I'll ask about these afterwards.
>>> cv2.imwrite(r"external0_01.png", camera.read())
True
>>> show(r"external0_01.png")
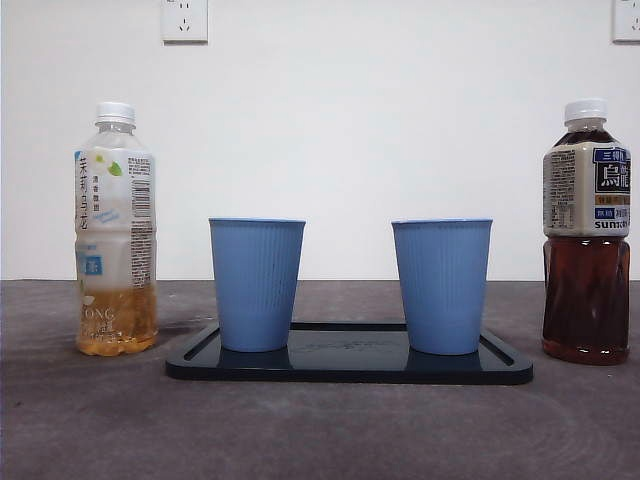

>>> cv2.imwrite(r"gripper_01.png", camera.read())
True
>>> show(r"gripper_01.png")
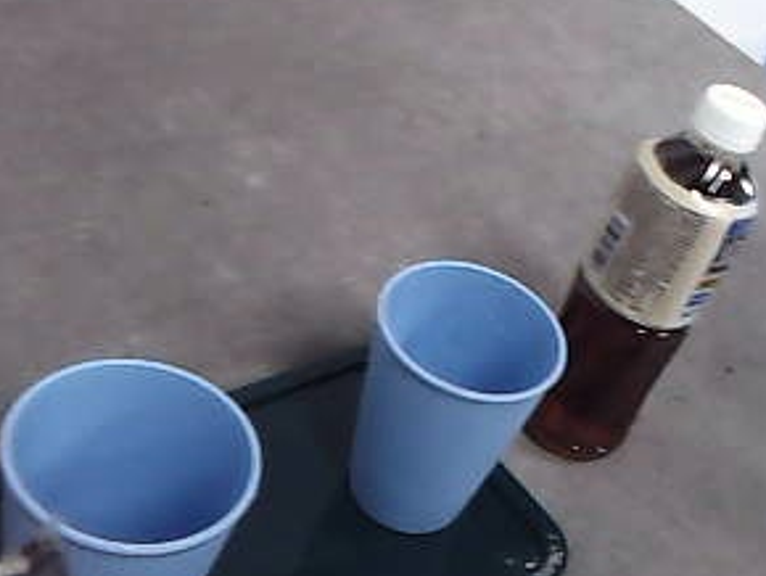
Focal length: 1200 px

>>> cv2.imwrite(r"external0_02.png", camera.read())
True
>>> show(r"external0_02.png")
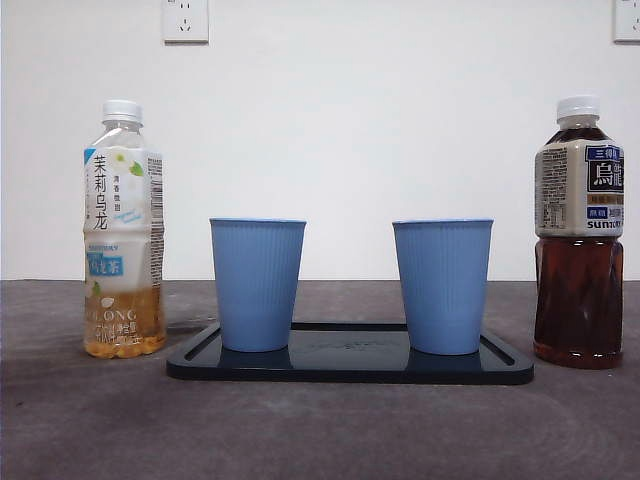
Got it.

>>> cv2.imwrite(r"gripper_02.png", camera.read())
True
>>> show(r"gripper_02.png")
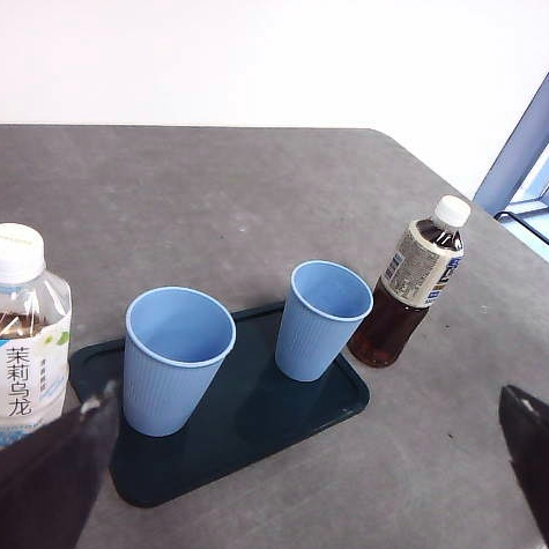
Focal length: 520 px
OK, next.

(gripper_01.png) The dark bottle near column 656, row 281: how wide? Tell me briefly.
About 6.0 centimeters.
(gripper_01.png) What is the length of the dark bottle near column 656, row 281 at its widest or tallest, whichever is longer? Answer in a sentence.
It's about 20.9 centimeters long.
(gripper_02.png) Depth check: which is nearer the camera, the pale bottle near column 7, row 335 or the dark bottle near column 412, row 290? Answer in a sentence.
The pale bottle is in front.
